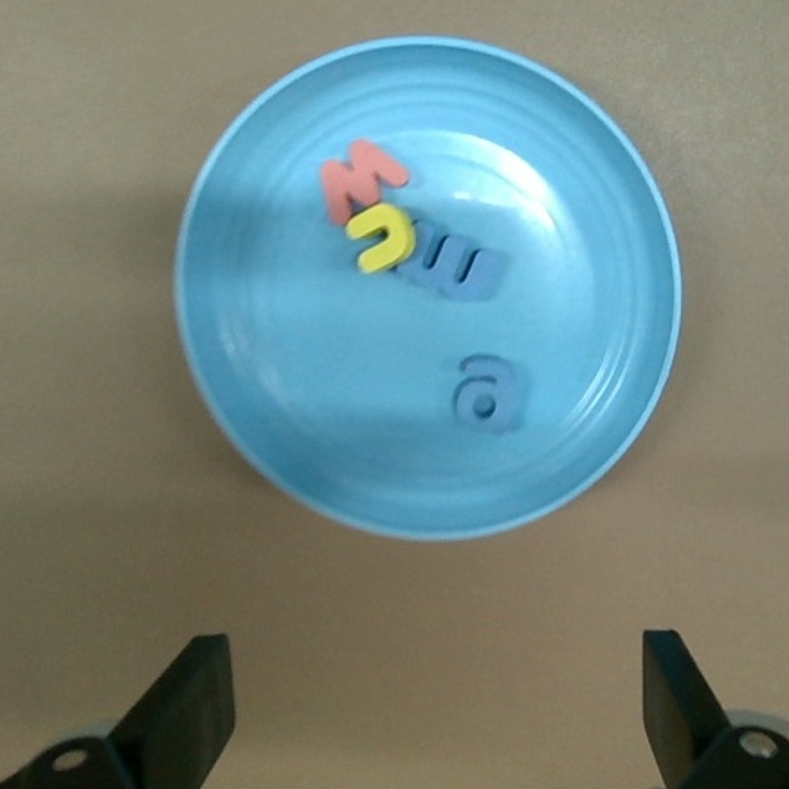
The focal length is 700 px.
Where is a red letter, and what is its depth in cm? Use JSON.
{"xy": [359, 177], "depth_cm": 27.8}
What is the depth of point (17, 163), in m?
0.287
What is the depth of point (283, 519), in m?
0.331
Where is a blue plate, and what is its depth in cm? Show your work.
Location: (303, 368)
Endpoints: (175, 289), (680, 289)
Size in pixels = 680 - 175 = 505 px
True size ≈ 19.9 cm
Distance = focal length · true size / size in pixels = 700 · 19.9 / 505 = 27.6 cm
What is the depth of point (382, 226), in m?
0.280
